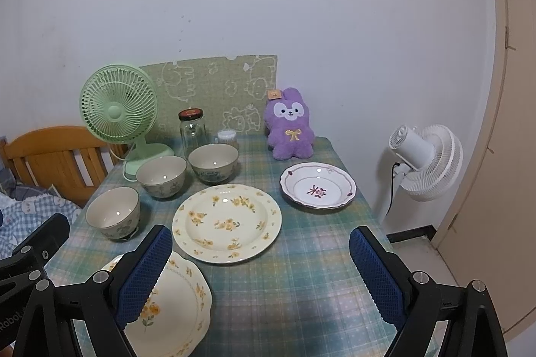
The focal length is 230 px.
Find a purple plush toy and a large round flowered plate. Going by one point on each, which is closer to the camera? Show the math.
Purple plush toy: at (286, 114), depth ~ 65.5 cm
Large round flowered plate: at (224, 224), depth ~ 44.8 cm
Compare the depths: 44.8 < 65.5
Closer to the camera: large round flowered plate
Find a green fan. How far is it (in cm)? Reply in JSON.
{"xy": [119, 104], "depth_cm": 46.6}
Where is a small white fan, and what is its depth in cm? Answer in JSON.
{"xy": [431, 152], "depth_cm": 63.1}
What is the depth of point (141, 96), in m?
0.487
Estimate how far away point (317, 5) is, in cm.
57.7
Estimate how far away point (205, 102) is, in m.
0.726
